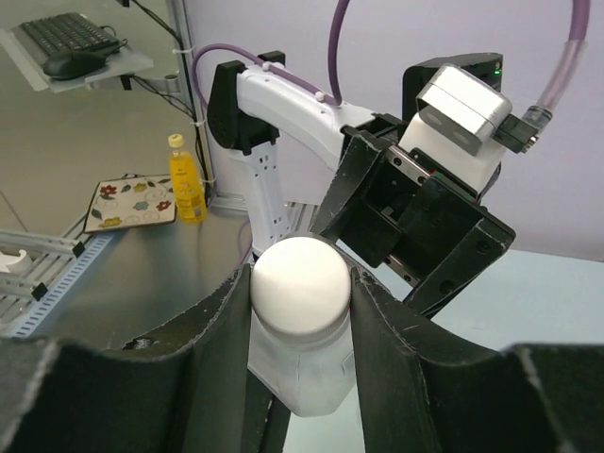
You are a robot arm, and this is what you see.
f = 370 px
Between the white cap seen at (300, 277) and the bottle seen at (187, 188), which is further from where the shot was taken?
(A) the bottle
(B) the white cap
A
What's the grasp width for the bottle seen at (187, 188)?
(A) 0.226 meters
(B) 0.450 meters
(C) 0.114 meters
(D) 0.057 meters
D
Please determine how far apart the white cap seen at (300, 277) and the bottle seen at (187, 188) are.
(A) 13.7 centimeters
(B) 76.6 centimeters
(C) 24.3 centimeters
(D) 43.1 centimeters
B
